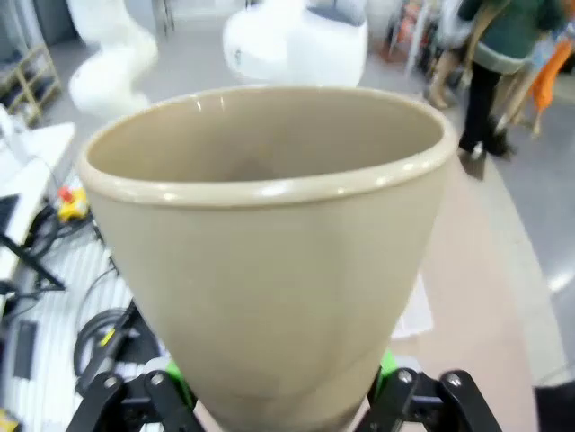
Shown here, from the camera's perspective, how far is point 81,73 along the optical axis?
489 mm

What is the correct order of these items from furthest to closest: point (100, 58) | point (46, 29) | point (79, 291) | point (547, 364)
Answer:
point (46, 29), point (547, 364), point (79, 291), point (100, 58)

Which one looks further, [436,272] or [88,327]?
[88,327]

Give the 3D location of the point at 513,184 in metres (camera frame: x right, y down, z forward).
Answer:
(1.463, -0.283, 1.764)

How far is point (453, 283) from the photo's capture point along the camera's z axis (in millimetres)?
512

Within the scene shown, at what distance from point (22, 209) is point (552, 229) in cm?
255.4

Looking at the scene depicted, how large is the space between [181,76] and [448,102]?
215.7cm

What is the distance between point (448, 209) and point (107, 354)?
2.399 ft

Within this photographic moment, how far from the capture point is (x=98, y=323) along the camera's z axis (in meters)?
0.589

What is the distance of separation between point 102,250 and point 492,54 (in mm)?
1835

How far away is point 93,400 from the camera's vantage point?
74 millimetres

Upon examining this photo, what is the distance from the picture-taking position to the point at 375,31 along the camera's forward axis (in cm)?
301.7

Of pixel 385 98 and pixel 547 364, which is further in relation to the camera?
pixel 547 364

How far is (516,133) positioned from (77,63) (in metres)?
4.440

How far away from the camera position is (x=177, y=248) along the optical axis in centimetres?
4.8

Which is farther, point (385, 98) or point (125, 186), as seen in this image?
point (385, 98)

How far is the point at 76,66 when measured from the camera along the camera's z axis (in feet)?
9.176

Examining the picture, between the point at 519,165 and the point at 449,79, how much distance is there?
40.90 inches

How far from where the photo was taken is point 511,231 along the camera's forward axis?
1.560 metres

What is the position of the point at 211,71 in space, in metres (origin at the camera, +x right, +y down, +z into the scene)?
(-0.642, -1.289, 2.440)

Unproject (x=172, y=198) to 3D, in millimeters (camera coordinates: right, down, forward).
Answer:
(-16, -4, 43)

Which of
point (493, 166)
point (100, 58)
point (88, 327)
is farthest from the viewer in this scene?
point (493, 166)

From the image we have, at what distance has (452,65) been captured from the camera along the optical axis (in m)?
1.767
